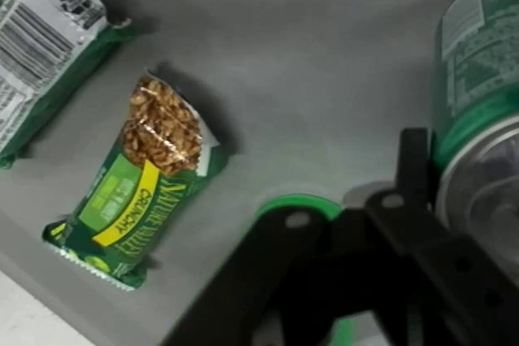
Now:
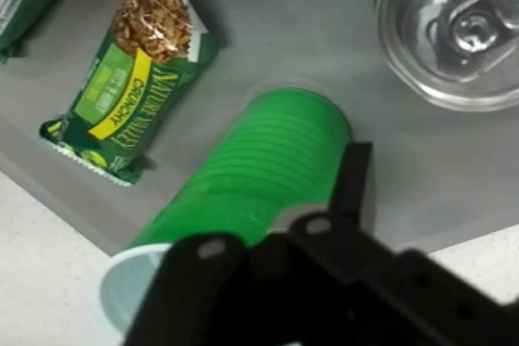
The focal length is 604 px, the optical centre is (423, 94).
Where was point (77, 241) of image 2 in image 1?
[77, 336]
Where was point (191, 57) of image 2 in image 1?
[200, 171]
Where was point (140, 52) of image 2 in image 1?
[148, 163]
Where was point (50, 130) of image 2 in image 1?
[53, 233]
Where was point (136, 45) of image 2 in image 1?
[145, 156]
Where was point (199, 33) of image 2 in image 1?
[209, 147]
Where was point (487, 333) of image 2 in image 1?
on the gripper
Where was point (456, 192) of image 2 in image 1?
hidden
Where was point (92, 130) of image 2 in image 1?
[96, 237]
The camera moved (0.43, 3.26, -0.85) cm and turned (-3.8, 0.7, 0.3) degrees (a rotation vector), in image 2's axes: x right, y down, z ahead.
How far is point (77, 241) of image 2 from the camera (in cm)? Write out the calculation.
Match in image 1: (77, 336)
Lens distortion: small
Without the rotation = (77, 336) rotated by (3.8, -0.7, -0.3) degrees = (77, 294)
Disparity in y = 294 − 241 = 53 px
Pixels from centre = 294 − 94 = 200 px
Depth = (focal length × move down − pixels from centre × move ahead) ÷ disparity = (604 × 3.26 − 200 × (-0.85)) ÷ 53 = (1969.04 − (-170)) ÷ 53 = 2139.04 ÷ 53 = 40.4 cm
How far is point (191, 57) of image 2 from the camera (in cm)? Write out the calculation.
Match in image 1: (200, 171)
Lens distortion: small
Without the rotation = (200, 171) rotated by (3.8, -0.7, -0.3) degrees = (193, 132)
Disparity in y = 132 − 57 = 75 px
Pixels from centre = 132 − 94 = 38 px
Depth = (focal length × move down − pixels from centre × move ahead) ÷ disparity = (604 × 3.26 − 38 × (-0.85)) ÷ 75 = (1969.04 − (-32.3)) ÷ 75 = 2001.34 ÷ 75 = 26.7 cm
